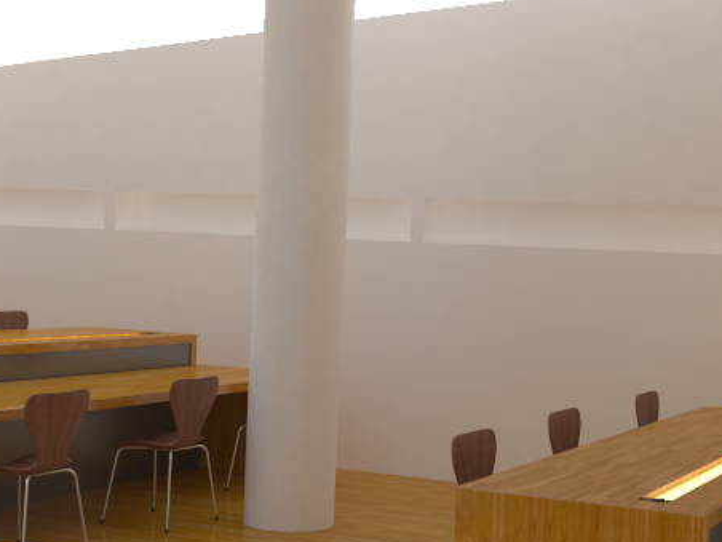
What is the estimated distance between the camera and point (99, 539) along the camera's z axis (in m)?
6.21

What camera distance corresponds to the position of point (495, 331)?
808 centimetres

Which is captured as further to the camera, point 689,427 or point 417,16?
point 417,16

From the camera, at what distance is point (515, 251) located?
8.03 metres

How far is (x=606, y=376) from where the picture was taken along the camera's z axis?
25.5 ft

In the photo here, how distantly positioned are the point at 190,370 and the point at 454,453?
3510mm

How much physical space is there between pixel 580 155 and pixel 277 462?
259 centimetres

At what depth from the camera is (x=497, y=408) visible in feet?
26.5

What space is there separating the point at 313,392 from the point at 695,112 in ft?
8.75

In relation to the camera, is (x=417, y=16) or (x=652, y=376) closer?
(x=652, y=376)

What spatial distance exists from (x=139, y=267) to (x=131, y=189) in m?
0.51

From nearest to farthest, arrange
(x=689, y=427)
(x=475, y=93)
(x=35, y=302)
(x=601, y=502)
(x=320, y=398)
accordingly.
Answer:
(x=601, y=502)
(x=689, y=427)
(x=320, y=398)
(x=475, y=93)
(x=35, y=302)

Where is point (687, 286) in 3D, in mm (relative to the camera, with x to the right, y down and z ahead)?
(1766, 86, 7577)

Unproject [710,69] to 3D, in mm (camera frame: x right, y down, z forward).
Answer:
(1871, -1078, 7541)

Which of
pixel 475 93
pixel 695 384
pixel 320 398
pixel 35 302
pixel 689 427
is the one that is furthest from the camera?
pixel 35 302

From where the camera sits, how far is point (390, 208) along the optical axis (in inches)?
340

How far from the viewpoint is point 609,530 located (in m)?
4.01

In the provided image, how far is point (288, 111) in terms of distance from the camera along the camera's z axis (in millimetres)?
6521

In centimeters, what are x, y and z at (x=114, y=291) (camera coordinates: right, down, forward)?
(-160, 14, 929)

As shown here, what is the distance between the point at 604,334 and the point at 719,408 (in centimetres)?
99

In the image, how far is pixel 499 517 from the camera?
13.6 feet

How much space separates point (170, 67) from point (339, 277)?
3.01 meters

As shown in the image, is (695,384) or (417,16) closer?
(695,384)
